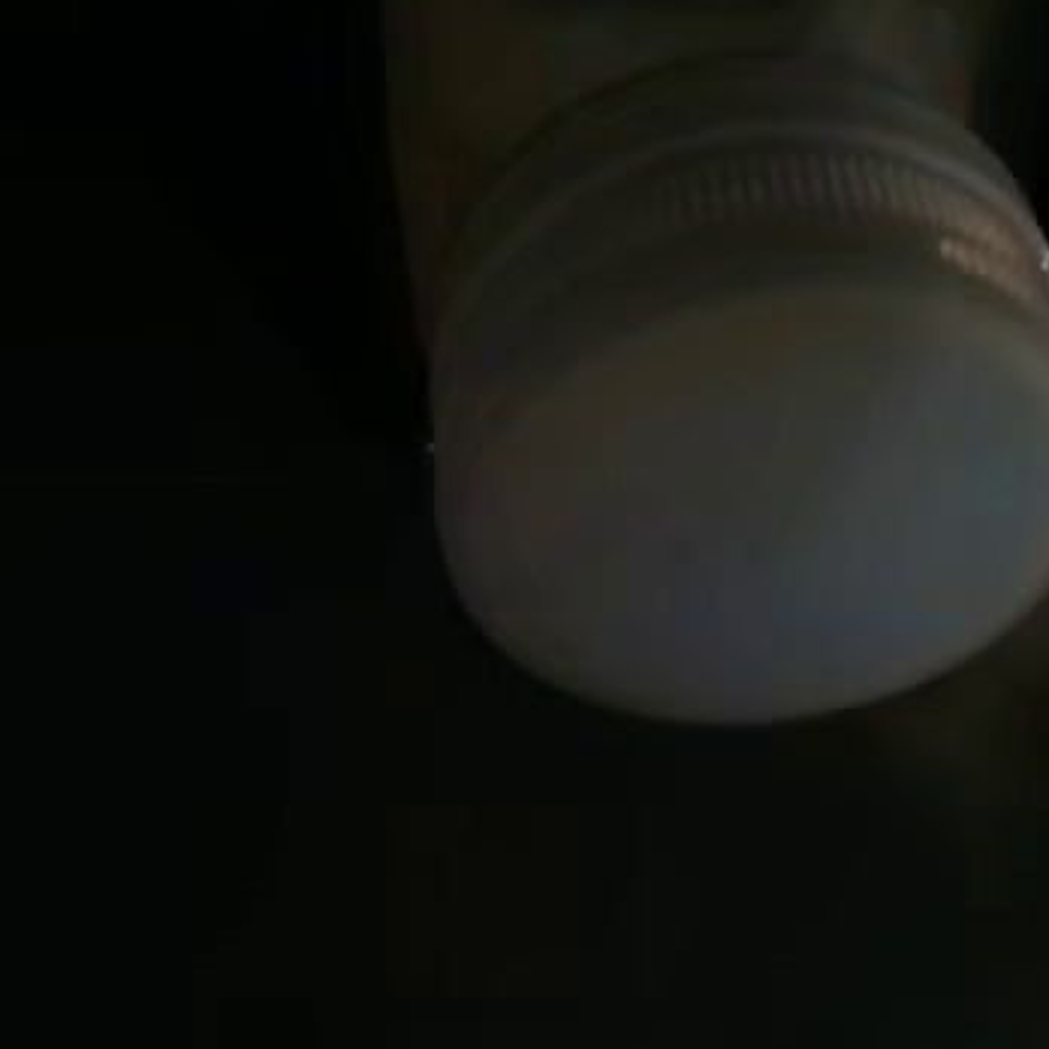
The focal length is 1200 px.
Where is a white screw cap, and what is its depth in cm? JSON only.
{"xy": [779, 444], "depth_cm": 6.3}
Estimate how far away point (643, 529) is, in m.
0.065
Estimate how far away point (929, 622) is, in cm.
6.8
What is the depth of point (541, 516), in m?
0.064
